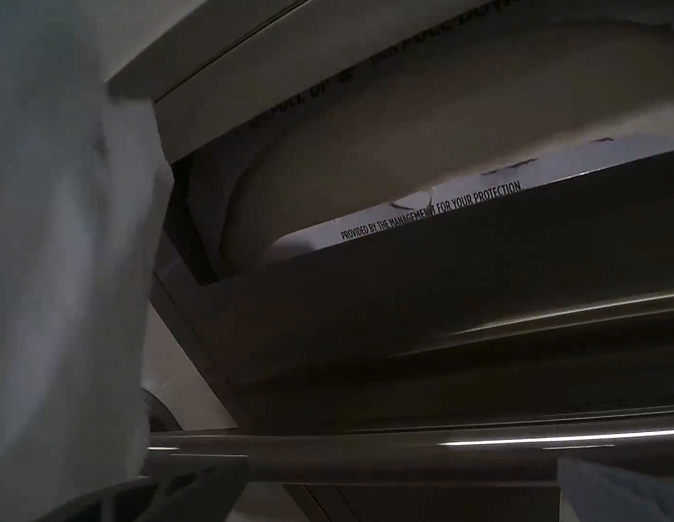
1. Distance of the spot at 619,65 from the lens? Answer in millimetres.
Roughly 187 millimetres.
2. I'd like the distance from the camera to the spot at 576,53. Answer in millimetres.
Roughly 193 millimetres.
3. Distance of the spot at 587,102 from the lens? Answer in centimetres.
Roughly 20.0 centimetres.
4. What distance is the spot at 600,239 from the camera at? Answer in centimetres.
Roughly 20.4 centimetres.
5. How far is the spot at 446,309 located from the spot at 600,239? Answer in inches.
Roughly 3.7 inches.
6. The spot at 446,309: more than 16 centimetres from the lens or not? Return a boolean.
True
